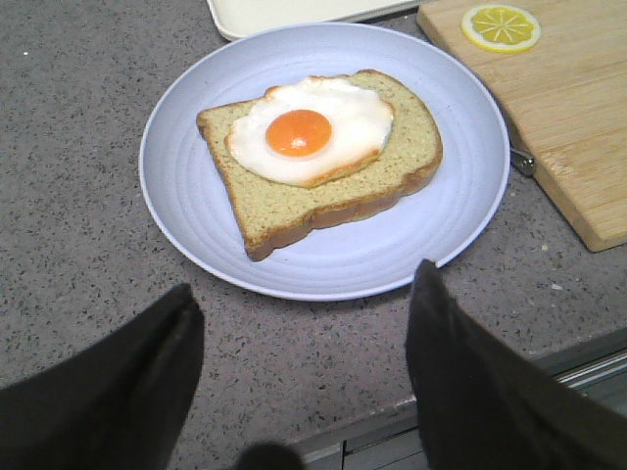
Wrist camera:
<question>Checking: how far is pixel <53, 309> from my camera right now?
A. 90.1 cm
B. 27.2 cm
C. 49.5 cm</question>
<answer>B. 27.2 cm</answer>
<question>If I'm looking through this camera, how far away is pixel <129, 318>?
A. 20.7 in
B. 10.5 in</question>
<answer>B. 10.5 in</answer>
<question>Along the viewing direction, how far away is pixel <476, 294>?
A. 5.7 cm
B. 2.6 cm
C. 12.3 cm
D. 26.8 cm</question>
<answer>D. 26.8 cm</answer>
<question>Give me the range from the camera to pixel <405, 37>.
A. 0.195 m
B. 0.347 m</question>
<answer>B. 0.347 m</answer>
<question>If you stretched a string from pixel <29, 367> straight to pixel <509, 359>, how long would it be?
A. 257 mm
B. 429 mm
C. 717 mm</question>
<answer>A. 257 mm</answer>
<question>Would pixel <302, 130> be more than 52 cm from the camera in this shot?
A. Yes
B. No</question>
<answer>B. No</answer>
